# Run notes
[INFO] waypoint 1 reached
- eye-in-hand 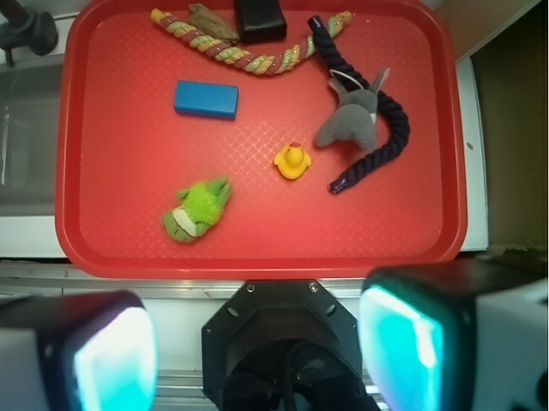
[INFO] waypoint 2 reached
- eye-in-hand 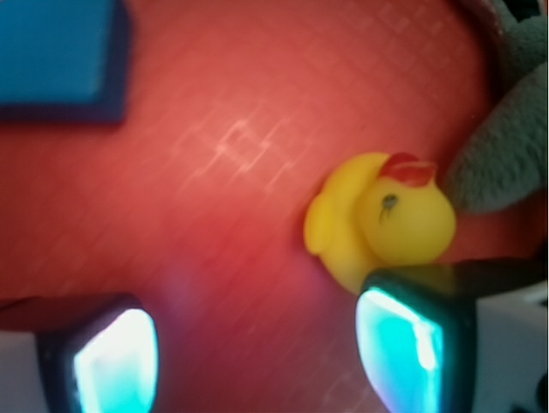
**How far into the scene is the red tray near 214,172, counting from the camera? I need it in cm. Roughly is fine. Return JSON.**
{"estimate_cm": 9}

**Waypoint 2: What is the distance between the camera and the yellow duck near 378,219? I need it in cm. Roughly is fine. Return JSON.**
{"estimate_cm": 7}

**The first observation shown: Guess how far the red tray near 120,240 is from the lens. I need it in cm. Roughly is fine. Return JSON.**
{"estimate_cm": 27}

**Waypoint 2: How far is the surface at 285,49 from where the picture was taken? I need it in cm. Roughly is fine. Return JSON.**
{"estimate_cm": 9}

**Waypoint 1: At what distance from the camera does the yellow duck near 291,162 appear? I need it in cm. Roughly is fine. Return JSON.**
{"estimate_cm": 26}

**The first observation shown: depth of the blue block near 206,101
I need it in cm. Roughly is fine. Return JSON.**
{"estimate_cm": 27}

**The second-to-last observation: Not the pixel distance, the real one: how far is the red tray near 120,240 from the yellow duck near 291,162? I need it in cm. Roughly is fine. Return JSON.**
{"estimate_cm": 18}

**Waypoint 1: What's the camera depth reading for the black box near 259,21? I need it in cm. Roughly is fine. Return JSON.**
{"estimate_cm": 27}

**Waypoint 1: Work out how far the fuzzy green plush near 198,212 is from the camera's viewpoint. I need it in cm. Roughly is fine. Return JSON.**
{"estimate_cm": 25}

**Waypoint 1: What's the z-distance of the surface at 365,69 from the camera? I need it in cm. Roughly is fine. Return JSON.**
{"estimate_cm": 29}

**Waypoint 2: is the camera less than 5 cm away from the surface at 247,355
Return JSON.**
{"estimate": false}

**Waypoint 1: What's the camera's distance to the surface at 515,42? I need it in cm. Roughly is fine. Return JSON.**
{"estimate_cm": 25}

